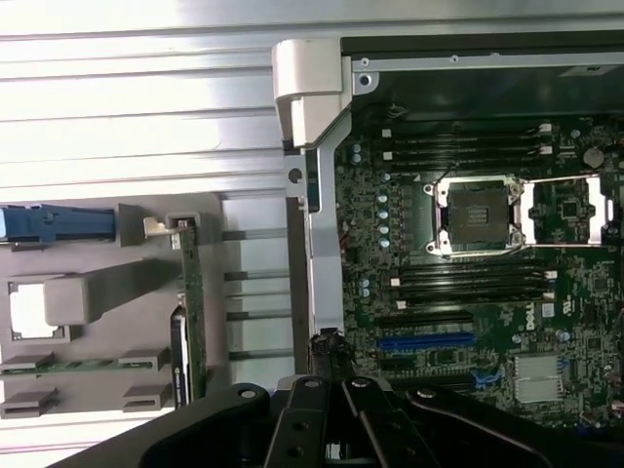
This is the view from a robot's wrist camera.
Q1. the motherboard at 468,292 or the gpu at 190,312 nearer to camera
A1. The gpu.

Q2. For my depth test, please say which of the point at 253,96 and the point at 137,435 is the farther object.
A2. The point at 253,96.

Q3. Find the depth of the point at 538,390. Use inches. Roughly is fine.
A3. Approx. 14 in.

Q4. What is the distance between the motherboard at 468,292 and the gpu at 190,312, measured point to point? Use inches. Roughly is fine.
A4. Approx. 10 in.

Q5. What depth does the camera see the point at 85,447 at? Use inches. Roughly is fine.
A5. Approx. 15 in.

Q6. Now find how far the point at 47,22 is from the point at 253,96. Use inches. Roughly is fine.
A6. Approx. 8 in.

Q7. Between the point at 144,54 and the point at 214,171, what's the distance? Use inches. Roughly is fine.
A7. Approx. 5 in.

